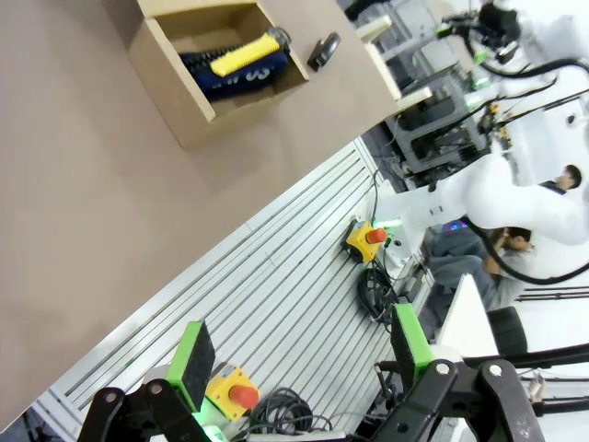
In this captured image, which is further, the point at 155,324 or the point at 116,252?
the point at 155,324

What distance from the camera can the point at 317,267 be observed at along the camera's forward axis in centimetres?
78.3

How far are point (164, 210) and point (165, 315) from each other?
20.9 centimetres

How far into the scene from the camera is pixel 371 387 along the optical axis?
838 millimetres

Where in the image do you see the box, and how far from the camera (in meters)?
[197,89], 0.393 meters

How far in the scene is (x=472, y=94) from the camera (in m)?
2.054

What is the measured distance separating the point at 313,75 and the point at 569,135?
8.524 ft

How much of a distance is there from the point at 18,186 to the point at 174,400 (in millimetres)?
369

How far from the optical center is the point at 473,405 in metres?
0.085

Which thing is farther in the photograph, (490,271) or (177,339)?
(490,271)

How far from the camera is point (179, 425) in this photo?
7.8cm

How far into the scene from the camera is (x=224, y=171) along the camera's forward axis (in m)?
0.503

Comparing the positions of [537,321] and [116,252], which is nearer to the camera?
[116,252]

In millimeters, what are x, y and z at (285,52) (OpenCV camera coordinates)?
(-15, -283, 498)

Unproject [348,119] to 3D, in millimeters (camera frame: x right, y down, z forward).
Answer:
(126, -252, 755)

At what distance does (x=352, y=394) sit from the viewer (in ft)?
2.581

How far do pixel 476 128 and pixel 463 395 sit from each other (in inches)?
97.86

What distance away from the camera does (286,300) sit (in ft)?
2.318
